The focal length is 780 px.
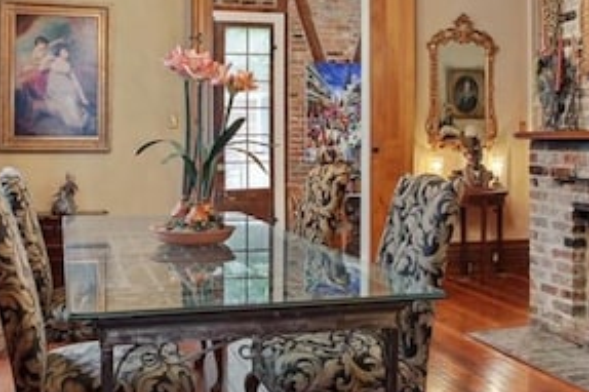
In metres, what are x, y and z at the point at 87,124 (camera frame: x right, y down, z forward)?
(-1.40, -0.49, 5.23)

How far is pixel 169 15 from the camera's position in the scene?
5359 millimetres

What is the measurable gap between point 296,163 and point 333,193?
4.71m

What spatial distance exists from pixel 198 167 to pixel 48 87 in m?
2.78

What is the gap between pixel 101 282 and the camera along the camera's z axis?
221 cm

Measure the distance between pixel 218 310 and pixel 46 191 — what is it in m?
3.61

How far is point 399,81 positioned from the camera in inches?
235

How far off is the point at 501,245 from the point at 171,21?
3.20 m

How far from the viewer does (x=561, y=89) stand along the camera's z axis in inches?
169

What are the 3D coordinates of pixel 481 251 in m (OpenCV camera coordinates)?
(1.51, 0.44, 6.31)

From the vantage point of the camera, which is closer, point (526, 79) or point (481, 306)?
point (481, 306)

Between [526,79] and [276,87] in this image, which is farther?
[276,87]

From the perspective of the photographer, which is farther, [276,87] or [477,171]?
[276,87]

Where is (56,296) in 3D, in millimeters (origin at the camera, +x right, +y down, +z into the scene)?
(-1049, 440, 3453)

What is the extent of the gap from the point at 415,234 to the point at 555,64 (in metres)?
2.16

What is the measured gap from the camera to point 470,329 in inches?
179

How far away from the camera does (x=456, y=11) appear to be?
6.13m

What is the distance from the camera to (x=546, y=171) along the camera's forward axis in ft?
14.5

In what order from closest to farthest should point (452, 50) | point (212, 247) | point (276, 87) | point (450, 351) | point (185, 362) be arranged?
point (185, 362)
point (212, 247)
point (450, 351)
point (452, 50)
point (276, 87)

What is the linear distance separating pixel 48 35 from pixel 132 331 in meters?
3.74

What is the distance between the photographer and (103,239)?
305 cm

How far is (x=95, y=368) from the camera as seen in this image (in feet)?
7.34

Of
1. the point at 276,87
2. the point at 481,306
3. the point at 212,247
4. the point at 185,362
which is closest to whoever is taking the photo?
the point at 185,362
